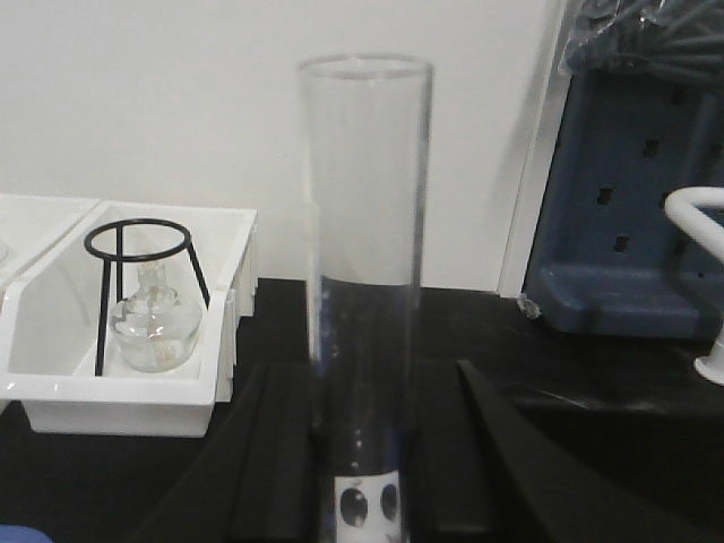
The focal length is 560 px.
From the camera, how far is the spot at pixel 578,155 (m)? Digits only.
0.592
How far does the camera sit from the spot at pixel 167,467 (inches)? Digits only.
16.1
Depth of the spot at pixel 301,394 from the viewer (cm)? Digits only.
10.0
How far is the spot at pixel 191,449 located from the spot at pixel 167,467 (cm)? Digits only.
2.2
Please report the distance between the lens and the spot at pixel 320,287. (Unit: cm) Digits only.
9.1
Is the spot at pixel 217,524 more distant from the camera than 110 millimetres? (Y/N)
N
